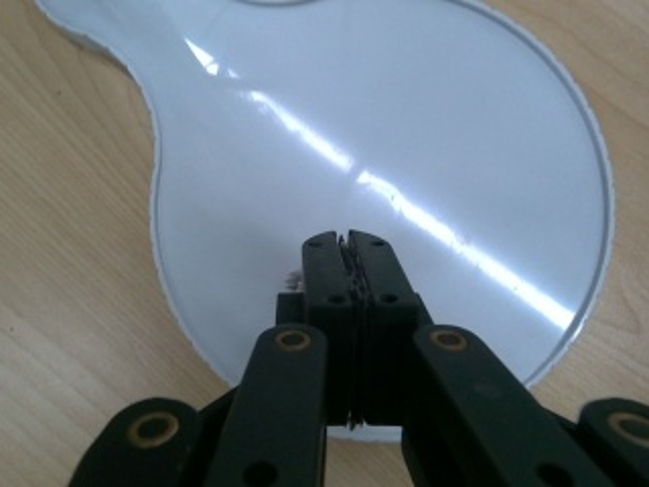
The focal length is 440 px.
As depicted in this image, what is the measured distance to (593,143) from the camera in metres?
0.161

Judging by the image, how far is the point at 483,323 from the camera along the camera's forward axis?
0.163 m

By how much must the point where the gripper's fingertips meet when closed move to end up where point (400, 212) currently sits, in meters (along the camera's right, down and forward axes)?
(0.024, -0.020, 0.053)

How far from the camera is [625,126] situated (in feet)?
0.566

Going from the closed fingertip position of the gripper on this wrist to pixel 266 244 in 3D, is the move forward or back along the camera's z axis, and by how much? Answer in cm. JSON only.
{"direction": "forward", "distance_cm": 5.3}

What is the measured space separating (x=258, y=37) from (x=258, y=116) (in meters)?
0.031

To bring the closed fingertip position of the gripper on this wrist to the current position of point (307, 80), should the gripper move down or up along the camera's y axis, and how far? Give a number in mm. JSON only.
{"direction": "up", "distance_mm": 71}

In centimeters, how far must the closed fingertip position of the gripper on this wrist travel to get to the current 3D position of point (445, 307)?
6.6

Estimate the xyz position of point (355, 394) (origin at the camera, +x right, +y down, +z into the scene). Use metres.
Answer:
(0.006, 0.030, 0.086)

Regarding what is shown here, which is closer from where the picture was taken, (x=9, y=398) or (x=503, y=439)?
(x=503, y=439)

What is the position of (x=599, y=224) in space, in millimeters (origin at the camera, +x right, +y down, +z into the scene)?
(99, -7, 163)

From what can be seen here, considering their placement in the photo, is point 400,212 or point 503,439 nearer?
point 503,439

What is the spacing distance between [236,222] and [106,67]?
0.287 feet

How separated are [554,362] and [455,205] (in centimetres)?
6.5

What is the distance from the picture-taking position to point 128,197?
177mm

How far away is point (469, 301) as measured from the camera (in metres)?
0.163

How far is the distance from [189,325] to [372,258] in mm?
89

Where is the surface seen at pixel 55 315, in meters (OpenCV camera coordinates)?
(-0.112, 0.030, 0.178)

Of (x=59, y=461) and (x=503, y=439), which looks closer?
(x=503, y=439)

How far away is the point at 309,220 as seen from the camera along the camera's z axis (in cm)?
16.7

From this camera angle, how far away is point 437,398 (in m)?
0.064

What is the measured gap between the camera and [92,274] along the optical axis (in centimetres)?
17.8

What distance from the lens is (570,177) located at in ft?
0.534

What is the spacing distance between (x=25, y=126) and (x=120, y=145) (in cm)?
4.3

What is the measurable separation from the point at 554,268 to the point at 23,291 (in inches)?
8.31
